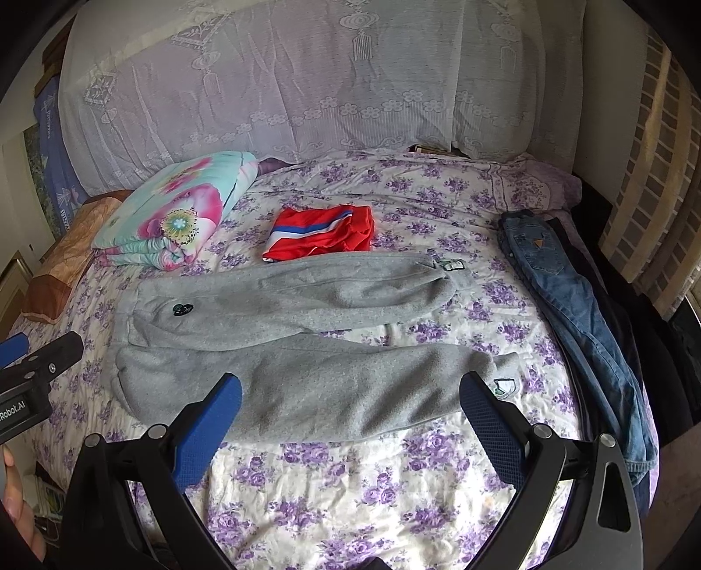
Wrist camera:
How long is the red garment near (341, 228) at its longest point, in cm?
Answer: I'd put the red garment near (341, 228) at 21.1 cm.
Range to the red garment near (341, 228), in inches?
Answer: That's 21.0 in.
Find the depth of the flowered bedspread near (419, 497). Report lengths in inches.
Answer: 10.0 in.
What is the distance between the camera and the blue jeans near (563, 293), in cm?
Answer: 42.0 cm or so.
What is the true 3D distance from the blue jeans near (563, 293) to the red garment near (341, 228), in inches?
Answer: Just about 18.9 in.
